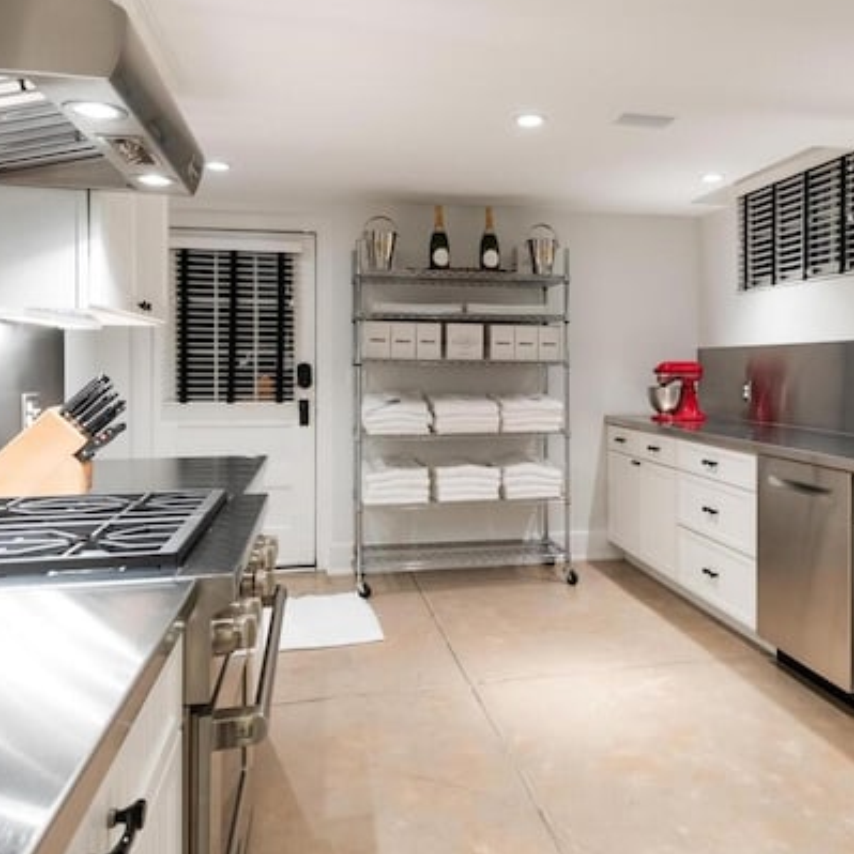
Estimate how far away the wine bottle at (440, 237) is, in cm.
437.9
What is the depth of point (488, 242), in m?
4.428
